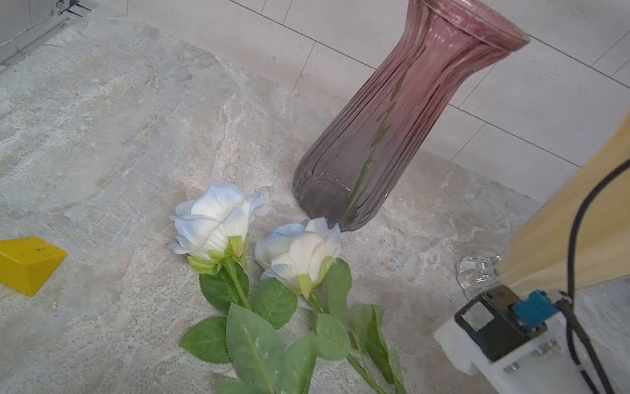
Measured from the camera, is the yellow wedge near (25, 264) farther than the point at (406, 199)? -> no
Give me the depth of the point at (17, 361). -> In this image, the depth of the point at (17, 361) is roughly 0.164 m.
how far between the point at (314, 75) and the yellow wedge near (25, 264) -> The distance from the point at (314, 75) to the yellow wedge near (25, 264) is 0.505 m.
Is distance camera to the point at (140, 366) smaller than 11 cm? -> no
